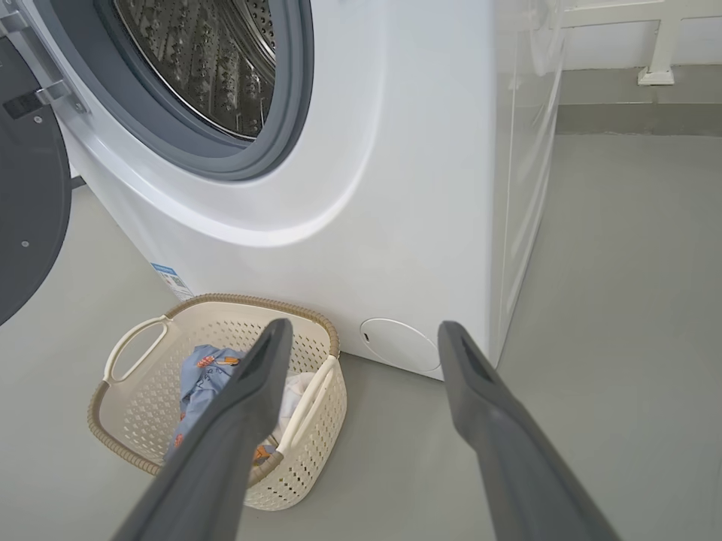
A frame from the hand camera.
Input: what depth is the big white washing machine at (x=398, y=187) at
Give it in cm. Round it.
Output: 29 cm
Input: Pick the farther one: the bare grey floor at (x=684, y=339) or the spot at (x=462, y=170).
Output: the bare grey floor at (x=684, y=339)
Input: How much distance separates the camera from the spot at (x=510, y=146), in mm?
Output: 260 mm
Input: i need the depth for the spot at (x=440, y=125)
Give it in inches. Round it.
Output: 9 in
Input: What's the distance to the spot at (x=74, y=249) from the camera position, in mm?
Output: 1024 mm
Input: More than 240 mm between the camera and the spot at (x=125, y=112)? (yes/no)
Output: yes
